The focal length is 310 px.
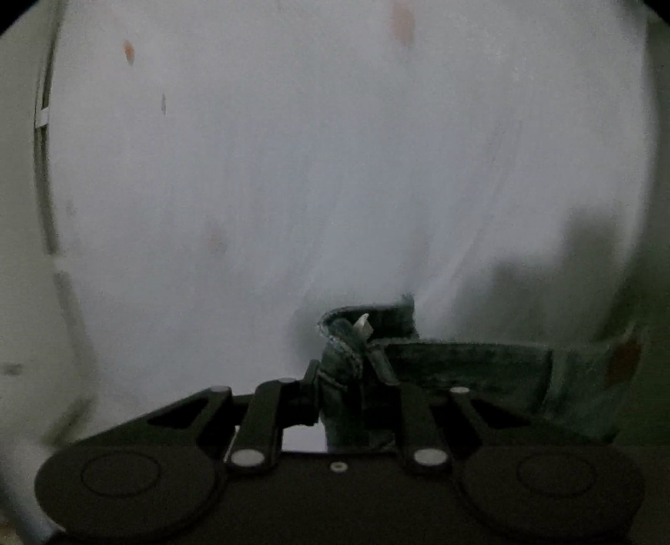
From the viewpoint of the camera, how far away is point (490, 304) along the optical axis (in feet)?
1.30

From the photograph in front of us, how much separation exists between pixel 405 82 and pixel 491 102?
0.11 meters

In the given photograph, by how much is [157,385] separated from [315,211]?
64.7cm

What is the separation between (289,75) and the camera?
35.0 cm

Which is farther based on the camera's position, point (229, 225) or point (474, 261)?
point (229, 225)

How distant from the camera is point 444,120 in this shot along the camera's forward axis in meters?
0.32

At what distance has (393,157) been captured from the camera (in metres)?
0.36

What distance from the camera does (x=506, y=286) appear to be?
377 millimetres

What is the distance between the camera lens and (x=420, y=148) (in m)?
0.34

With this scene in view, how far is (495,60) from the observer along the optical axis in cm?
25.7

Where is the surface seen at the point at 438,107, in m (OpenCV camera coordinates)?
(0.116, -0.216, 0.312)

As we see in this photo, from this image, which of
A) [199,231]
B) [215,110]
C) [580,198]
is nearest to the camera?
[580,198]

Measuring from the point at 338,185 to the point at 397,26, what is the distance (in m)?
0.23

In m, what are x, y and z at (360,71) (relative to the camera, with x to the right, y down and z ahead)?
(0.024, -0.274, 0.321)

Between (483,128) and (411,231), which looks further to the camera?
(411,231)

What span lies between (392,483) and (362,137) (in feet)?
1.27

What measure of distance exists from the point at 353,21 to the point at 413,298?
397mm

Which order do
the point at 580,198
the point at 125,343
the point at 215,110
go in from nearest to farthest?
the point at 580,198
the point at 215,110
the point at 125,343

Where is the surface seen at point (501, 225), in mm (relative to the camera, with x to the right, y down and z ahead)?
(201, -80, 348)

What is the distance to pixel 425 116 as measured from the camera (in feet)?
1.06

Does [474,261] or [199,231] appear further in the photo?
[199,231]

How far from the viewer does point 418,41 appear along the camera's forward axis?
0.28 m

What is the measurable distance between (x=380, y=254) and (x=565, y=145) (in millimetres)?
294
